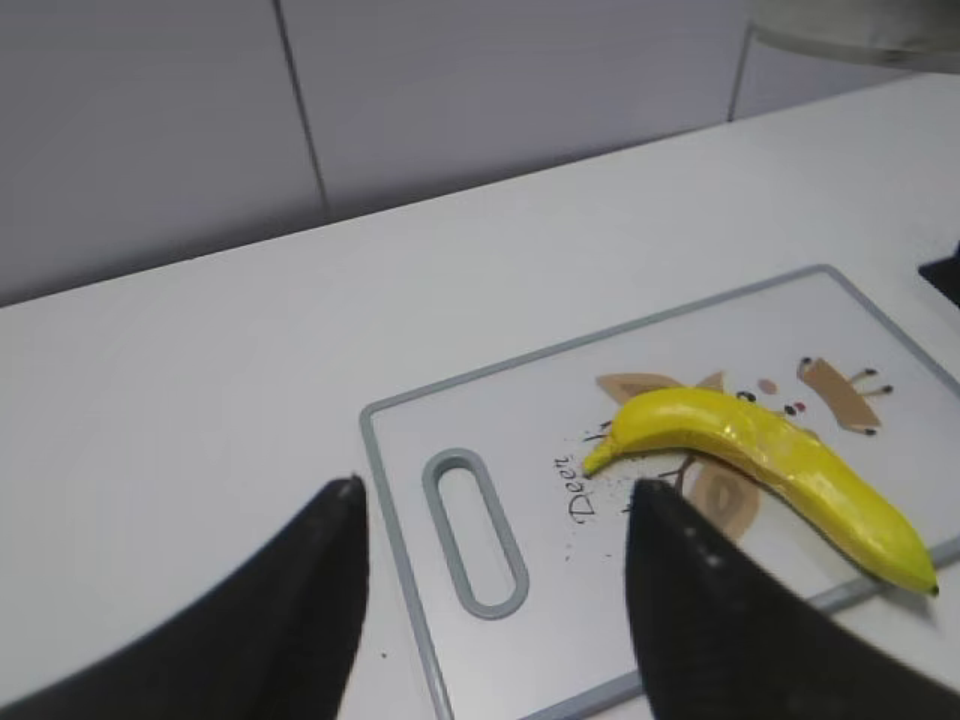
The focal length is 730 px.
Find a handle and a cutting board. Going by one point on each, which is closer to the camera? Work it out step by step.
Handle: at (455, 458), depth: about 46.3 cm
Cutting board: at (507, 540), depth: about 41.8 cm
Compare the depths: 41.8 < 46.3
Answer: cutting board
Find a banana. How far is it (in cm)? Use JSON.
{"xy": [705, 420], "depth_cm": 42.7}
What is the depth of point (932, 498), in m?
0.413
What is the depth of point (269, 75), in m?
0.564
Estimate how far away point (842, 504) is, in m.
0.385
